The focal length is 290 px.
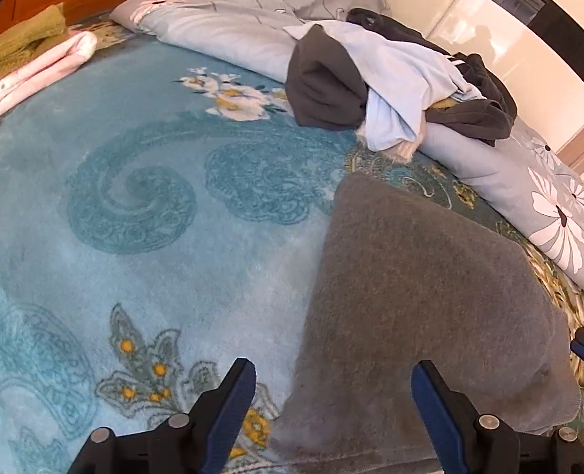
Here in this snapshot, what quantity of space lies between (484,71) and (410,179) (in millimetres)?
357

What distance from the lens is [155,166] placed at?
0.24 m

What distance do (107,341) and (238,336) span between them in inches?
3.36

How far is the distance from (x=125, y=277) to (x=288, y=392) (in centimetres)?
13.0

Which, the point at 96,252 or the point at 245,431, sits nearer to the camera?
the point at 245,431

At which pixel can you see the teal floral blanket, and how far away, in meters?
[146,256], 0.184 meters

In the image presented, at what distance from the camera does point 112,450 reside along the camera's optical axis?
5.3 centimetres

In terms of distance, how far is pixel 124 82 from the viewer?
0.33 m

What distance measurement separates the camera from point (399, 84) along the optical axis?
299 mm

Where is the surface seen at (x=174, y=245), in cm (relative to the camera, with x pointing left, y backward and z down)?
(8.4, -19.6, 0.4)

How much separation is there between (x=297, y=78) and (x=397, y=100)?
12.4 centimetres

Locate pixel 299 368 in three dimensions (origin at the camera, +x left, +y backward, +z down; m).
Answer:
(-0.003, -0.159, 0.078)

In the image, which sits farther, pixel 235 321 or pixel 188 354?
pixel 235 321

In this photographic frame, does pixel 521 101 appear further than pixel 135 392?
Yes

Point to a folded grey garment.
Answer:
(420,313)

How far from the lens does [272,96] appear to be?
37.8cm

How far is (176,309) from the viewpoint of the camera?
0.553ft

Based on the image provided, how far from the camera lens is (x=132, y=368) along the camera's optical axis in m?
0.14

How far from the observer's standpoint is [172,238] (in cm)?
19.8
